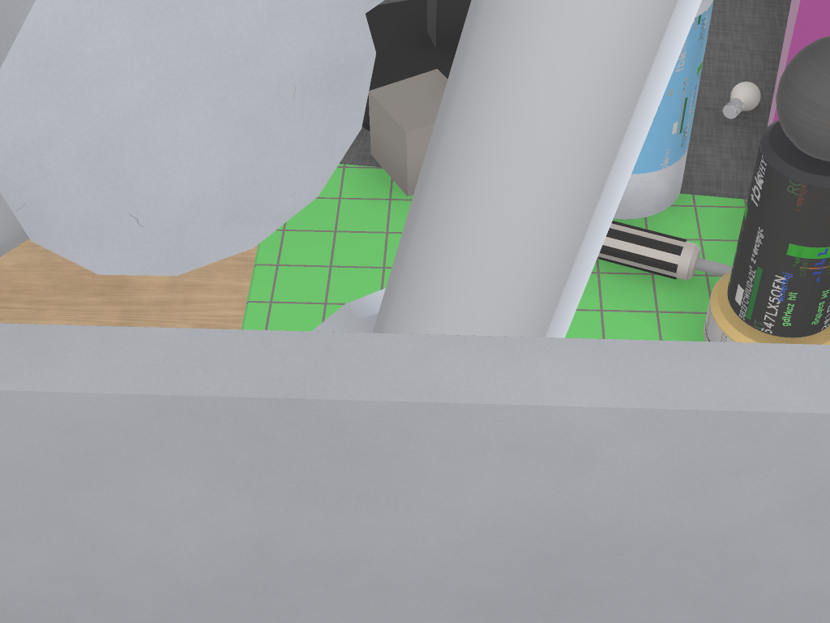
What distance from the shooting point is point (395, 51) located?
1.038 m

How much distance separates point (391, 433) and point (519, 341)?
3.5 cm

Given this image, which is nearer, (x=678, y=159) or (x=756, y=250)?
(x=756, y=250)

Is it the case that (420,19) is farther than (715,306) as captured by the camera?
Yes

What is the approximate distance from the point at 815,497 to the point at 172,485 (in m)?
0.145

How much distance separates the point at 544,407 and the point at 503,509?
0.120 ft

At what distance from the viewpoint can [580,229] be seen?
1.602ft

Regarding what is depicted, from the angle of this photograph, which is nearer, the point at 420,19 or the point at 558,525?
the point at 558,525

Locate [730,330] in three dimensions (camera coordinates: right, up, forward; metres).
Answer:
(0.190, -0.011, 0.780)

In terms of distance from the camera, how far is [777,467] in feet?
0.925

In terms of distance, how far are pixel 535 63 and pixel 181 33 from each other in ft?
0.566

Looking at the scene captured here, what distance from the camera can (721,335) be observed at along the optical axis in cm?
78.6

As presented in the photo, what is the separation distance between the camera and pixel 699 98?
1.005 metres

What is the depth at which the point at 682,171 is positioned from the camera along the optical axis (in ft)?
2.974

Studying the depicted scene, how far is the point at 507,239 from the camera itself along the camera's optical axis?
486 mm

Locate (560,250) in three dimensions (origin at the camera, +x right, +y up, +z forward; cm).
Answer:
(5.5, 2.3, 49.1)

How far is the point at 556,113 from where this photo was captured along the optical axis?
0.455 meters
